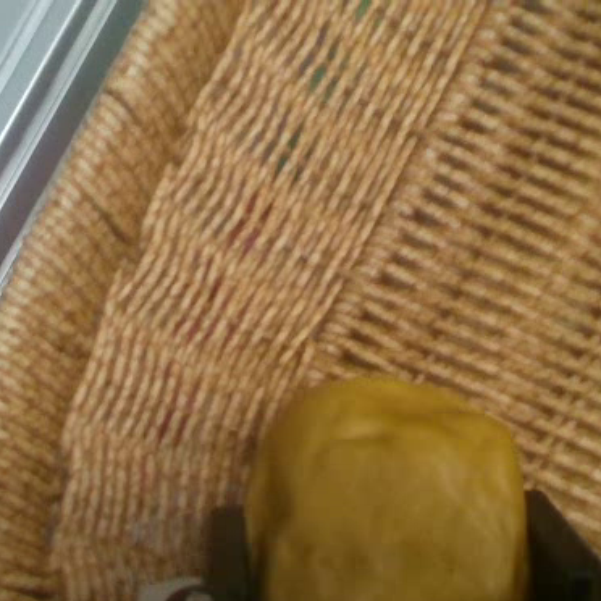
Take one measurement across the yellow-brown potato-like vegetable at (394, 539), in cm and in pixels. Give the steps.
True span: about 4.6 cm
Edges: (248, 543), (527, 536)
Span in the image = sqrt((527 - 248)^2 + (543 - 536)^2) = 279 px
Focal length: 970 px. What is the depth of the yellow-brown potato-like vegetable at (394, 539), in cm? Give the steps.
Distance = focal length * true span / span in the image = 970 * 4.6 / 279 = 16.0 cm
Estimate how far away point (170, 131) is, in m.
0.21
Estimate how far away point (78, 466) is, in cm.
20.5
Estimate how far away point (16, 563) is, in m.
0.19
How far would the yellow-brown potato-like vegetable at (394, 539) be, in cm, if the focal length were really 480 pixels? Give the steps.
Distance = focal length * true span / span in the image = 480 * 4.6 / 279 = 7.9 cm
